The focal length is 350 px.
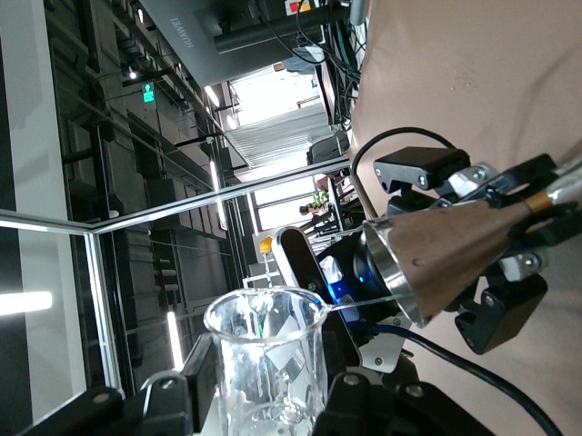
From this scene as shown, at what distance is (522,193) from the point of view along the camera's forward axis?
0.149 metres

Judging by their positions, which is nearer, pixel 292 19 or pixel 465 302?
pixel 465 302

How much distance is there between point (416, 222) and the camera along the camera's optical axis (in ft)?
0.479

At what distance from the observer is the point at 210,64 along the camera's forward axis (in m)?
1.010

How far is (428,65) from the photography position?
43.0 centimetres

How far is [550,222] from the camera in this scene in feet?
0.464

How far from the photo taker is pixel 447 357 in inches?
8.18

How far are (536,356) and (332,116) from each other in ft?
3.428

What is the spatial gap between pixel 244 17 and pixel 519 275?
91.7cm

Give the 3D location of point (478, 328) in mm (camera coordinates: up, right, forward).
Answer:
(-63, 107, 201)

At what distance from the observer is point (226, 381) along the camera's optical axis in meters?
0.139

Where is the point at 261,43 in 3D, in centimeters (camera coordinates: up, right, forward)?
(48.3, -8.7, 95.9)

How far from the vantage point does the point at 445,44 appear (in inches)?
14.71

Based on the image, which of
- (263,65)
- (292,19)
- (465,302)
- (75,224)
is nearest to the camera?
(465,302)

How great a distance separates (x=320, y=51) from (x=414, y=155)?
40.45 inches

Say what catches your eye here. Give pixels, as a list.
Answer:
- clear glass beaker (265, 355)

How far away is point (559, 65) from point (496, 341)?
182mm
